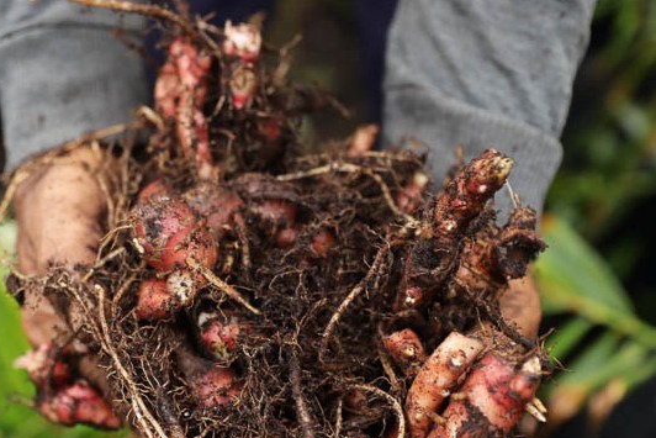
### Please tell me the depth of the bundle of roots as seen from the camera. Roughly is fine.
The camera is 508 mm from the bundle of roots.

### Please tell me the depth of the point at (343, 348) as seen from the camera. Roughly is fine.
The camera is 520 mm from the point at (343, 348).

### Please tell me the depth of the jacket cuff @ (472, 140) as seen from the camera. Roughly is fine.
The camera is 573 mm from the jacket cuff @ (472, 140).

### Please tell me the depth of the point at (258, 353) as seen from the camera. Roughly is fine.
The camera is 510 mm from the point at (258, 353).

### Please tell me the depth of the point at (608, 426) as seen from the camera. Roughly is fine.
The camera is 732 mm from the point at (608, 426).

